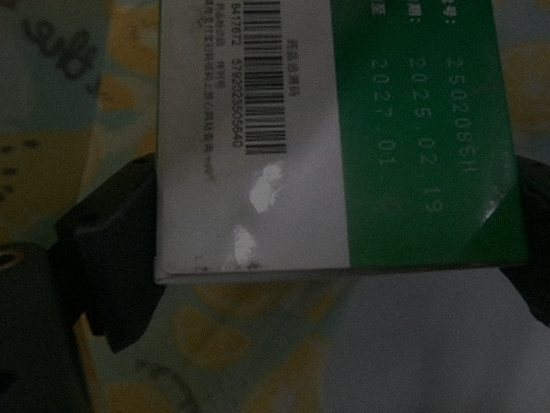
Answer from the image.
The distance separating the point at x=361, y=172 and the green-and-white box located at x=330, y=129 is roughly 10 mm.
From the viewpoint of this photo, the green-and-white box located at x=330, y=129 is 69 mm away.
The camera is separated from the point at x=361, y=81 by 71 mm.
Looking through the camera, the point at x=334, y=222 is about 66 mm away.
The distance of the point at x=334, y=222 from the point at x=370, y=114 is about 22 mm.
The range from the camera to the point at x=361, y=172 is 68 mm.
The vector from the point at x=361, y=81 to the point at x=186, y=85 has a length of 34 mm.
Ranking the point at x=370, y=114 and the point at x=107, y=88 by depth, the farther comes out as the point at x=107, y=88.
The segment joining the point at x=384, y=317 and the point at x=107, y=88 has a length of 172 mm.
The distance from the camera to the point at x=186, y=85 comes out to 73 mm.
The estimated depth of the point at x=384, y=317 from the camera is 164 mm.
